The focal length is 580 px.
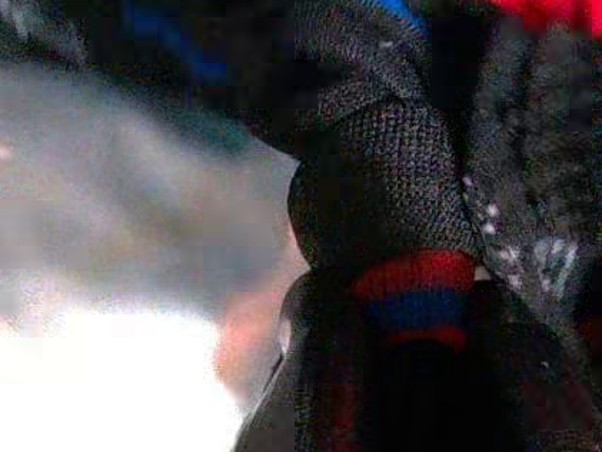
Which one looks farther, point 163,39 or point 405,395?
point 163,39

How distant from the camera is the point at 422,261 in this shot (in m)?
0.080

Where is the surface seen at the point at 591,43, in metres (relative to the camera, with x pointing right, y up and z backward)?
(0.044, 0.028, -0.086)

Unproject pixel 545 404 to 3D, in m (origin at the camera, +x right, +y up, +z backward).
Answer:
(0.026, -0.019, -0.058)

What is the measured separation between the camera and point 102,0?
0.114 meters

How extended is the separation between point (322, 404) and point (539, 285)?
0.046 meters

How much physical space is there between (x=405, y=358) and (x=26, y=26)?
0.108 metres

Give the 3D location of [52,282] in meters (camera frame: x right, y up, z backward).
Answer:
(-0.055, -0.013, -0.133)

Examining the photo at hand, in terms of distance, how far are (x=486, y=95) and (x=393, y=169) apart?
18mm

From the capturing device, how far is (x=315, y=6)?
0.085 metres

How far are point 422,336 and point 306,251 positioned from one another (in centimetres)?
3.4

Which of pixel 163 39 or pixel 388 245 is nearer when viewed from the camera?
pixel 388 245

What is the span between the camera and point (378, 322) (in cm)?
7.8

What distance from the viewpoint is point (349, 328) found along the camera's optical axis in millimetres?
72

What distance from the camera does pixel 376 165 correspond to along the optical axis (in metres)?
0.083

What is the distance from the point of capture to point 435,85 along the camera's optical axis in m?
0.088

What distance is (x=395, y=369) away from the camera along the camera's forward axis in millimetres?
74

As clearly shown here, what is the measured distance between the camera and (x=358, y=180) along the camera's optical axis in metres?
0.084

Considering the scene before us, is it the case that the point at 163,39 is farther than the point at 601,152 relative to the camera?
Yes

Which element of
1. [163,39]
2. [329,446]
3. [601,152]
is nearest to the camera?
[329,446]

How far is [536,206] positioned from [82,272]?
9.8 centimetres

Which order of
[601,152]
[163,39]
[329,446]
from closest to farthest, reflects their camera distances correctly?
[329,446] < [601,152] < [163,39]

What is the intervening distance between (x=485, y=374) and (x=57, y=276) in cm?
10.2
